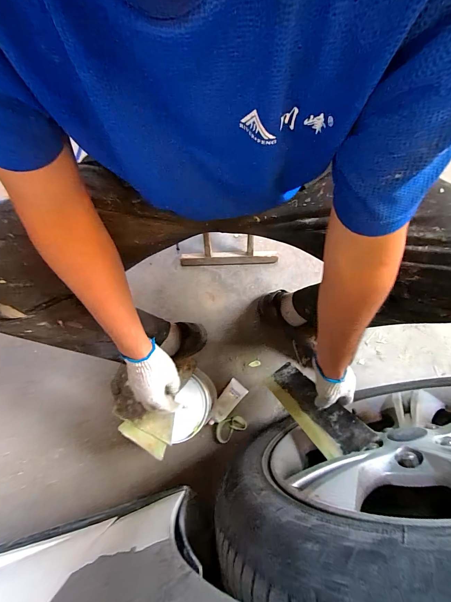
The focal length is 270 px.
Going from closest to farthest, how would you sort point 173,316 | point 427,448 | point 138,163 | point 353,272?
point 138,163, point 353,272, point 427,448, point 173,316

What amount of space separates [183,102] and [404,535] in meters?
0.39

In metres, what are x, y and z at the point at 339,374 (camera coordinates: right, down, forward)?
(0.192, 0.123, 0.461)

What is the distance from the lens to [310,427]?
53.3 cm

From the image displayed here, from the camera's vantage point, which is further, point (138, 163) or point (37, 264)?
point (37, 264)

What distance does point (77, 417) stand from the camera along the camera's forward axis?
2.443ft

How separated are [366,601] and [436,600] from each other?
45 mm

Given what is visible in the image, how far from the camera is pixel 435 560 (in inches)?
7.82

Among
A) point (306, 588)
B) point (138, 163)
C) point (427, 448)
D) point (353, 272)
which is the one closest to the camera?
point (306, 588)

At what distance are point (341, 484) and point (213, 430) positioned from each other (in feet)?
1.42

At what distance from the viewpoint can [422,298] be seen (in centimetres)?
38.0

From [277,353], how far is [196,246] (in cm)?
38.4

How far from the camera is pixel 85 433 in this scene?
0.73 meters

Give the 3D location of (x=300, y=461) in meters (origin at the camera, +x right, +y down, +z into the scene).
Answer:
(0.138, 0.295, 0.507)

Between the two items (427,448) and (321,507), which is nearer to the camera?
(321,507)

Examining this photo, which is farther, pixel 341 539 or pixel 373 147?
pixel 341 539

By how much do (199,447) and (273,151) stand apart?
27.95 inches

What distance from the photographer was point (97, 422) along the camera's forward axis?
74.3cm

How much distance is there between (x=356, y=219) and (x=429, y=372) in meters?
0.72

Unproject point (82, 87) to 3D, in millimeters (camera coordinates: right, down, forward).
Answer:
(-102, -153, 197)

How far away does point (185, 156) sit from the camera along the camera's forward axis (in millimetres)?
279

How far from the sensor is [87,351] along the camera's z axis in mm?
545

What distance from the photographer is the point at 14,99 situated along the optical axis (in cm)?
21.2
